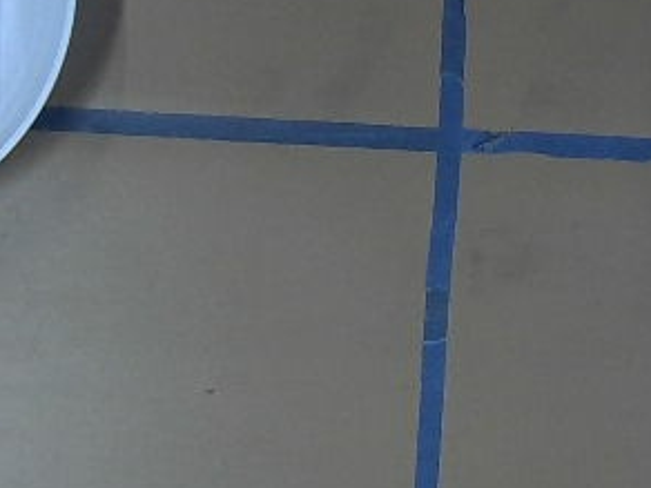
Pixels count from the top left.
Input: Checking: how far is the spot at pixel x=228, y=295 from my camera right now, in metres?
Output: 0.428
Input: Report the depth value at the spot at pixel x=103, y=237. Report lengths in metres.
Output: 0.426
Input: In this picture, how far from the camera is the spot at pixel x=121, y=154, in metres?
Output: 0.424
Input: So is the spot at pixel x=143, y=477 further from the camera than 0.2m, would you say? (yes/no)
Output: yes
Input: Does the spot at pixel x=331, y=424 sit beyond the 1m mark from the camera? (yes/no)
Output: no
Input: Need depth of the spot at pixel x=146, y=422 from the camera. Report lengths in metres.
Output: 0.432
